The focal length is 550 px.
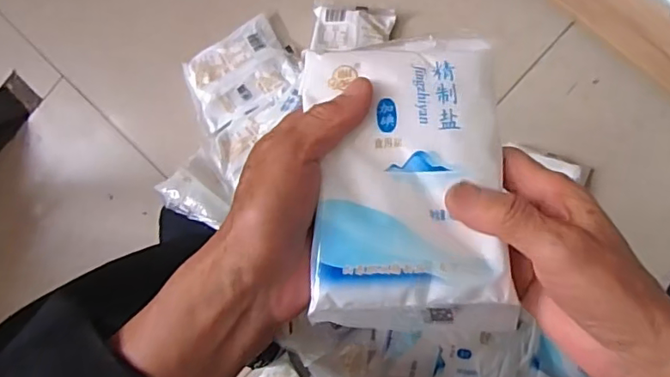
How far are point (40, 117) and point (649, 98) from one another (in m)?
0.879

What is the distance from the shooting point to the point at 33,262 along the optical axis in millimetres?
886

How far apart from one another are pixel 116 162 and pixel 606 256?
2.375 feet

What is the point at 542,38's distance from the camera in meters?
0.732

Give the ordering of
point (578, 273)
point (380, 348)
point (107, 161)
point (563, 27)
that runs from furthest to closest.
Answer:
1. point (107, 161)
2. point (563, 27)
3. point (380, 348)
4. point (578, 273)

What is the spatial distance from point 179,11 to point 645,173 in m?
0.716

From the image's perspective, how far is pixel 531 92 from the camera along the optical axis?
0.748m

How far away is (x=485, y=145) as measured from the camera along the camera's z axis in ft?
1.019

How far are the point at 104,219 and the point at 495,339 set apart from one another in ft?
1.895

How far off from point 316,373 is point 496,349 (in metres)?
0.220

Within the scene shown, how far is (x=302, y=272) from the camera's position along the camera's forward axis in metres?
0.288

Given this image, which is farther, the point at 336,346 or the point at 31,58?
the point at 31,58

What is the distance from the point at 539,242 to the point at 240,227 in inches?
5.77

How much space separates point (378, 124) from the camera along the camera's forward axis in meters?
0.304

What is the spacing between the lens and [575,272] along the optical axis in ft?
0.852

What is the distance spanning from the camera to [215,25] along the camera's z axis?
857 millimetres

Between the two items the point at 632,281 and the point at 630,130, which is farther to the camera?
the point at 630,130

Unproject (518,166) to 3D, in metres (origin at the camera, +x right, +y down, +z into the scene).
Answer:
(0.104, -0.013, 0.312)

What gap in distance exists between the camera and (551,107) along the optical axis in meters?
0.749

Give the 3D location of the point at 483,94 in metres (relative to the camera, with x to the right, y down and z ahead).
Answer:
(0.085, -0.054, 0.316)

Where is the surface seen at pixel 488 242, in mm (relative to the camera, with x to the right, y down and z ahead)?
(83, 29, 299)

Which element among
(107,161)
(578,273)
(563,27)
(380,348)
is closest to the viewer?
(578,273)

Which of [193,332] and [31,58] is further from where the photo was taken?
[31,58]
